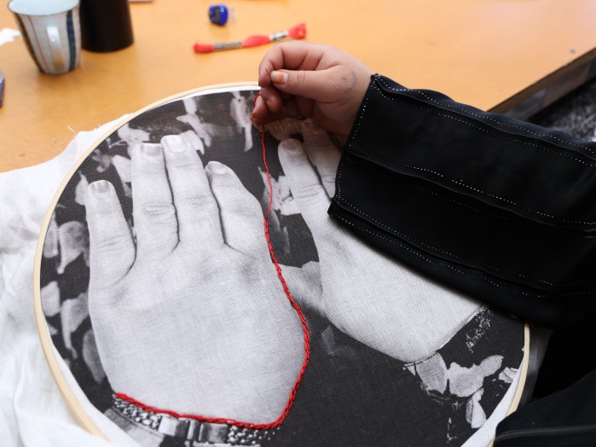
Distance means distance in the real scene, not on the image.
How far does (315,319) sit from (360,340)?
2.0 inches

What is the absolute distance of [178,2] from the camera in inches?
46.0

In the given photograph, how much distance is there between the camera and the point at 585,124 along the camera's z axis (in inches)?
54.4

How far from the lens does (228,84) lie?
80cm

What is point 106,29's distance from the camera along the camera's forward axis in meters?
0.98

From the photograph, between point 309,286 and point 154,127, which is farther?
point 154,127

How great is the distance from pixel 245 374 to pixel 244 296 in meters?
0.09

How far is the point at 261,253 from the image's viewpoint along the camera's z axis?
2.04 feet

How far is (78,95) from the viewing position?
906 millimetres

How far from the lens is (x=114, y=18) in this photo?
0.98 meters

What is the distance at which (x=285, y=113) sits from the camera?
0.78 metres

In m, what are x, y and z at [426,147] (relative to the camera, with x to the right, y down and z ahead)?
(0.16, -0.09, 0.67)

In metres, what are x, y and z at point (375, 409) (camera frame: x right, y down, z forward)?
(0.07, 0.18, 0.52)

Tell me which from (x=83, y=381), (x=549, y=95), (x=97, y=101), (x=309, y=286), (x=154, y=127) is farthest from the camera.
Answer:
(x=549, y=95)

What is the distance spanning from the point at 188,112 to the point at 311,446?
0.47m

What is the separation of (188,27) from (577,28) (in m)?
0.80

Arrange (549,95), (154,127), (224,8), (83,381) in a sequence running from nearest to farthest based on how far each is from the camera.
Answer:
(83,381) → (154,127) → (224,8) → (549,95)

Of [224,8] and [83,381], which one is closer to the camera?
[83,381]

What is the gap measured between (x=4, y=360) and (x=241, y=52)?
2.23ft

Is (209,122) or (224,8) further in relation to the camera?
(224,8)

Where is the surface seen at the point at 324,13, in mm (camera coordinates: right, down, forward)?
(55, -440, 1150)

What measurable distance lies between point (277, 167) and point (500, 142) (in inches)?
10.7

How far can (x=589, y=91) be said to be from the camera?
1.50 metres
